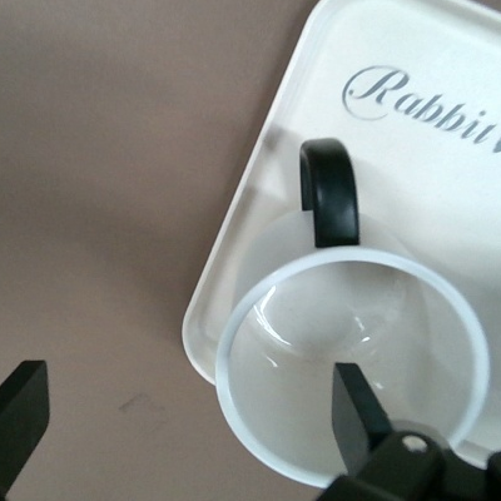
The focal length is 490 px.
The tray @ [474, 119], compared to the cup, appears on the right side in the image.
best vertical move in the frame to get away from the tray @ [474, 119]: down
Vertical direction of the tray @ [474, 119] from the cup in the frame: up
